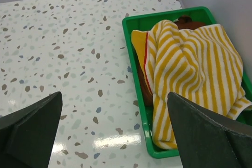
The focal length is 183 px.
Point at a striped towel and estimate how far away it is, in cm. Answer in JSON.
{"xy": [196, 67], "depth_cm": 34.2}
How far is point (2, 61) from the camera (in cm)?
55.3
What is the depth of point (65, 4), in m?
0.664
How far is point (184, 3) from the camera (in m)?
0.676
